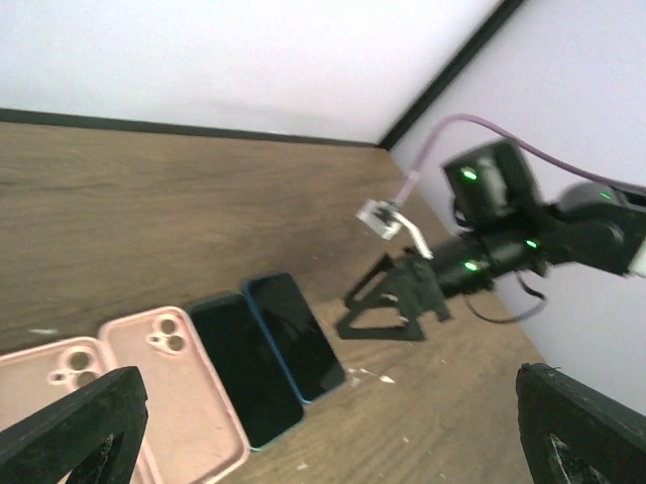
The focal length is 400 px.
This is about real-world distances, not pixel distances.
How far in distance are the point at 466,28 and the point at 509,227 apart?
578 millimetres

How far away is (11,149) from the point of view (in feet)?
1.263

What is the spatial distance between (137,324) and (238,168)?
28.7 cm

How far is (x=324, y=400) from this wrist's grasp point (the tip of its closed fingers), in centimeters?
34.5

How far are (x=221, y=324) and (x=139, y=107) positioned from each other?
0.325m

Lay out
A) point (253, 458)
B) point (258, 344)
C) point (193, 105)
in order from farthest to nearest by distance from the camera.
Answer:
point (193, 105)
point (258, 344)
point (253, 458)

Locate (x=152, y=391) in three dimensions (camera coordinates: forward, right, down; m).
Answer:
(0.322, -0.143, 0.120)

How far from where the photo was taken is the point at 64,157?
41.3 centimetres

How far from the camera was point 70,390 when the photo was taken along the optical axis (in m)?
0.290

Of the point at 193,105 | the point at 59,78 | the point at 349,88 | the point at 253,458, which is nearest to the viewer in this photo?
the point at 253,458

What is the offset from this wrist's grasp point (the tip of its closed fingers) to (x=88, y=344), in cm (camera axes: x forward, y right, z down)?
(21.9, -19.2, 4.5)

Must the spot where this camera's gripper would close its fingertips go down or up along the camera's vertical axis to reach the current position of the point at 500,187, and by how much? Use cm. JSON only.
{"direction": "up", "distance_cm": 8.6}

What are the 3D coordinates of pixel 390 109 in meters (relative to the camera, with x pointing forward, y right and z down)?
(0.865, 0.138, -0.298)

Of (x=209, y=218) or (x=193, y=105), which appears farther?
(x=193, y=105)

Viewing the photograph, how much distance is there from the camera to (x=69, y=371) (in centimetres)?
29.7

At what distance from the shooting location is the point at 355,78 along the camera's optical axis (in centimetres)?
71.1

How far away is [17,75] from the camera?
0.409m

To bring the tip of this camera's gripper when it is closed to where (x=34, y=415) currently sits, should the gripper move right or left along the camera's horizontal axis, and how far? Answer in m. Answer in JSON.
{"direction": "left", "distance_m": 0.052}

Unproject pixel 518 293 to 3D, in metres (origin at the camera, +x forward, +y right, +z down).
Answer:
(0.813, 0.395, 0.100)

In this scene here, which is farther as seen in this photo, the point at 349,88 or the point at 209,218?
the point at 349,88

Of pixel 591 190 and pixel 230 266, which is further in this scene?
pixel 230 266

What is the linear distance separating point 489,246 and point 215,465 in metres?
0.303

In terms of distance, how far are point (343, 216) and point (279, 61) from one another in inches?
10.02

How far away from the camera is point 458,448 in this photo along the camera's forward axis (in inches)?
18.95

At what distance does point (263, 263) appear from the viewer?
1.589ft

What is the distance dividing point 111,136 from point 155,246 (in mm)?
163

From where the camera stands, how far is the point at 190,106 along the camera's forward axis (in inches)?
22.19
